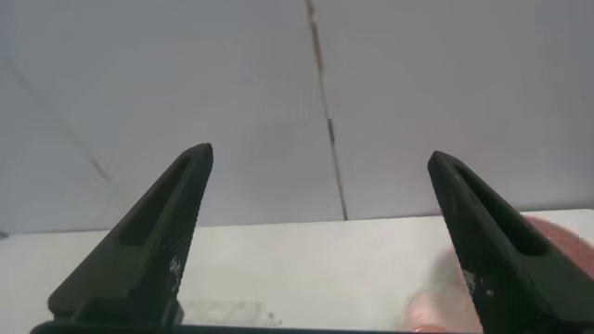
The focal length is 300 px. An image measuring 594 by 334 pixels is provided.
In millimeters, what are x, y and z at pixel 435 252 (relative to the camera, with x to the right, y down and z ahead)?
(211, 123, 448)

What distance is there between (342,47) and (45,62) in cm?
37.2

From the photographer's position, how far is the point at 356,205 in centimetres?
50.2

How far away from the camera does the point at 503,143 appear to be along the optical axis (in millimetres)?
389

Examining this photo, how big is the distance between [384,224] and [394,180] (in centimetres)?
9.0

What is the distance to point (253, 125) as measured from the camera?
413mm

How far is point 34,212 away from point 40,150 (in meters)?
0.216

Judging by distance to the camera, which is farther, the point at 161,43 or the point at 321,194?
the point at 321,194

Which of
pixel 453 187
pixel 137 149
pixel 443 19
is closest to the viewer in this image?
pixel 453 187

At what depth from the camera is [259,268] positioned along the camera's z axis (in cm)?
49.3

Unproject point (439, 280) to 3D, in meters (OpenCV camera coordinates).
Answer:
(0.201, 0.154, 0.417)

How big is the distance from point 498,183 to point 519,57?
0.634 feet

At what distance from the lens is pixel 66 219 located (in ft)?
2.041

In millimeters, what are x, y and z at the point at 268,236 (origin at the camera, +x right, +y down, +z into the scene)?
(-47, 117, 535)

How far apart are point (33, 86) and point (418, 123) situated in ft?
1.690

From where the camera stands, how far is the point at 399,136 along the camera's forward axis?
0.400 metres

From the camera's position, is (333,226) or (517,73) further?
(333,226)

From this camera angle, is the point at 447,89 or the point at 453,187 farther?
the point at 447,89

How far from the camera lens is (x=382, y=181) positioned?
45.9 cm

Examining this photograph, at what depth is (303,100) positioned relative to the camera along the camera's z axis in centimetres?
38.0

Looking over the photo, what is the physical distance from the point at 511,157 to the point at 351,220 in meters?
0.252

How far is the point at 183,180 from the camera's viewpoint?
0.096m

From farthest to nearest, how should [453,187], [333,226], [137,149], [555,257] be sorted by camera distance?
[333,226] > [137,149] > [453,187] > [555,257]
